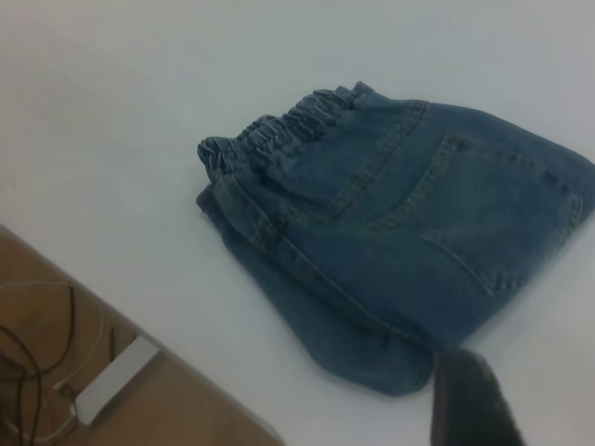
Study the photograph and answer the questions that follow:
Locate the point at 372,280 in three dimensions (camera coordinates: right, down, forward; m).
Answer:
(0.052, 0.040, 0.472)

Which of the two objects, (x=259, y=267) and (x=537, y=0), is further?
(x=537, y=0)

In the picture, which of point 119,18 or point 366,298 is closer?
point 366,298

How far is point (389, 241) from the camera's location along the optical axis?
503mm

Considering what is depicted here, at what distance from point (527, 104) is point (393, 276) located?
234 millimetres

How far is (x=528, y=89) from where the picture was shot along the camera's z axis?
2.017 feet

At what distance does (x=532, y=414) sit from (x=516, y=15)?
1.360ft

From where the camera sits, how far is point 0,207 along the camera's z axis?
1.949 feet

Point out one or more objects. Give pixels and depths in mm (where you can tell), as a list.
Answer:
- white power strip (108, 381)
- pants (399, 230): 512 mm

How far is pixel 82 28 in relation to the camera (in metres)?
0.73

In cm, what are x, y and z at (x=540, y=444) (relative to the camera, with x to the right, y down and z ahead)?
(15.1, 13.7, 42.7)

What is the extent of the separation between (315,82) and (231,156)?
0.15 metres

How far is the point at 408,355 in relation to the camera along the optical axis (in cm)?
44.0

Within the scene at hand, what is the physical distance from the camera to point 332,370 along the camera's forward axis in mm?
454

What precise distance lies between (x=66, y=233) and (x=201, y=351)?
168 mm

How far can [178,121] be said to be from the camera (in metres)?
0.64

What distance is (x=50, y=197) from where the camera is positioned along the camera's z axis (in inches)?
23.41
